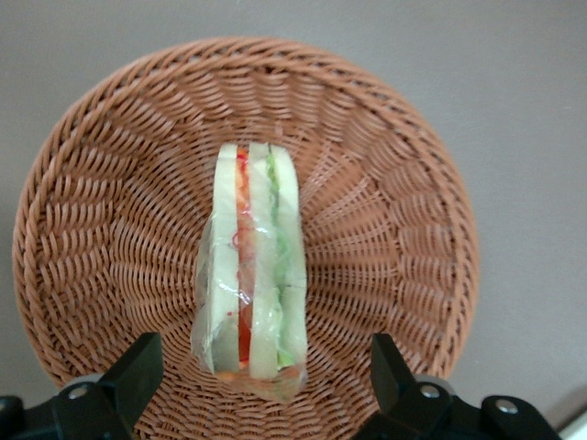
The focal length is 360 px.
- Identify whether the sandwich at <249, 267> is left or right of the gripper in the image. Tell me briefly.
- Relative to my fingers, the sandwich at <249, 267> is on my left.
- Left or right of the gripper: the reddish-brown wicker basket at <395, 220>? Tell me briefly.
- Horizontally, the reddish-brown wicker basket at <395, 220> is offset from the gripper to the right.
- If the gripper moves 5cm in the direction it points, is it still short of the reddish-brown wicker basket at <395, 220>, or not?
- Yes.
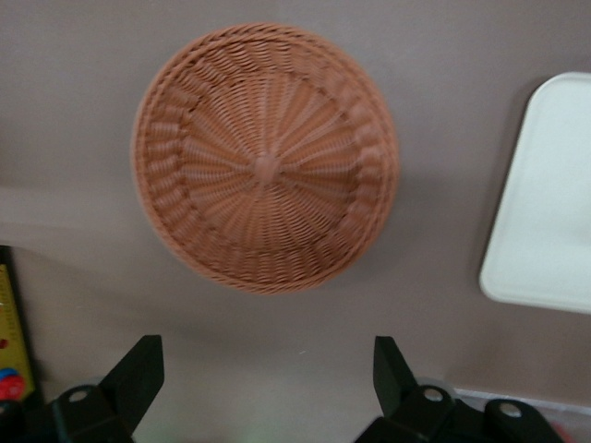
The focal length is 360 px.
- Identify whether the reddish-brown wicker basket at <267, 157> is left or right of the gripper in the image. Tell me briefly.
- Relative to my fingers, the reddish-brown wicker basket at <267, 157> is on my left.
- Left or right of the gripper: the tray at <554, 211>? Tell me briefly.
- Horizontally, the tray at <554, 211> is offset from the gripper to the right.
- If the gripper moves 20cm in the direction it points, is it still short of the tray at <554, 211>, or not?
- Yes.
